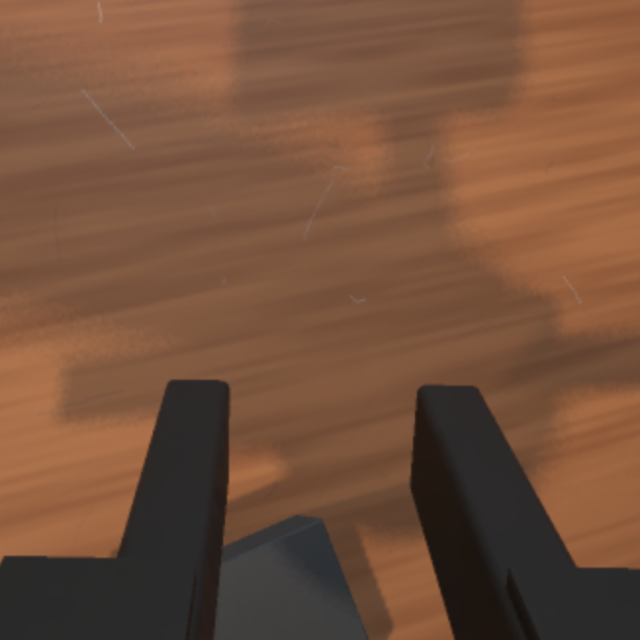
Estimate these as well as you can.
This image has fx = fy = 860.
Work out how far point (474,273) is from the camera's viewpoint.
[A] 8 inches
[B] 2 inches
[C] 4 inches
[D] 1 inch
[A] 8 inches
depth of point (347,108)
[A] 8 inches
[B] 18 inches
[A] 8 inches
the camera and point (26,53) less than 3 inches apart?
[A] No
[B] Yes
[A] No
